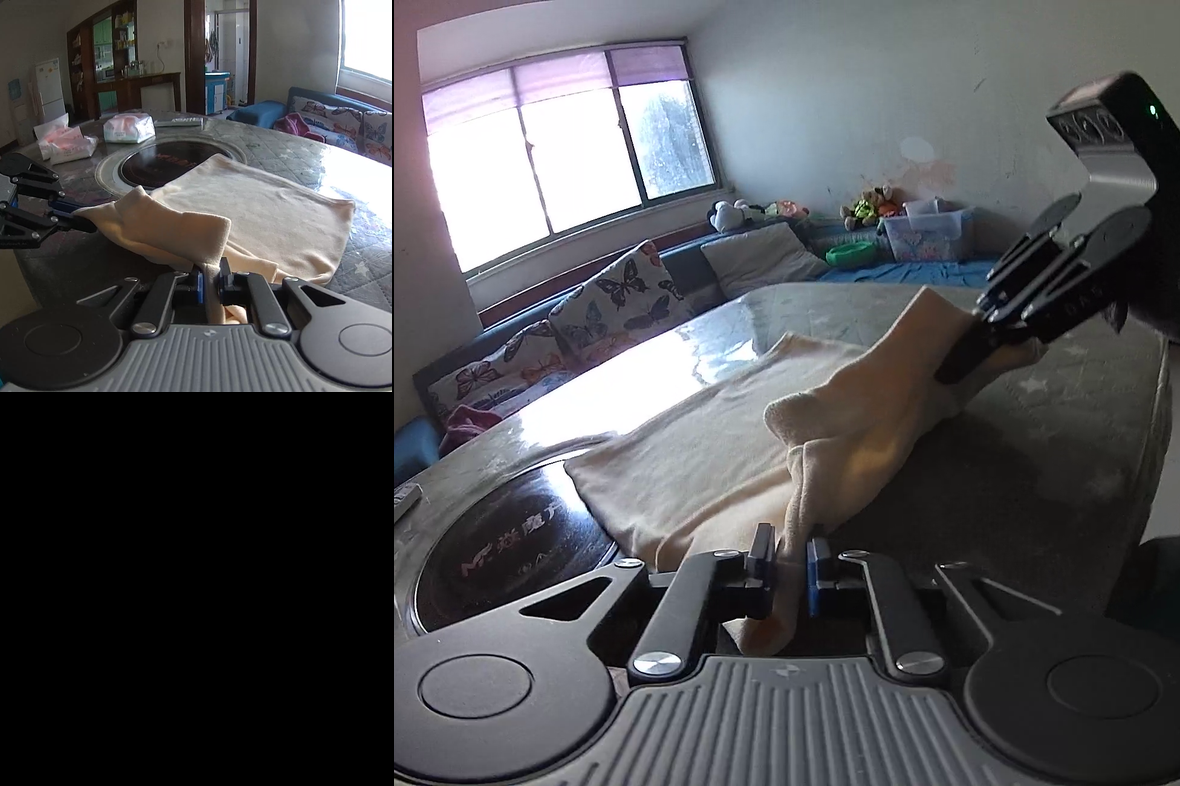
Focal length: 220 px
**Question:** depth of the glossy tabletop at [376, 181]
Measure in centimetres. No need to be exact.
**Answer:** 38 centimeters

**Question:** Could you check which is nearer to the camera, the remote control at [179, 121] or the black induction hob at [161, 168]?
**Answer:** The black induction hob

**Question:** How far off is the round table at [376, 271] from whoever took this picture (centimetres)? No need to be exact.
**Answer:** 20 centimeters

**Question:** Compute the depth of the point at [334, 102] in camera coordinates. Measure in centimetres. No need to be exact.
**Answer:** 149 centimeters

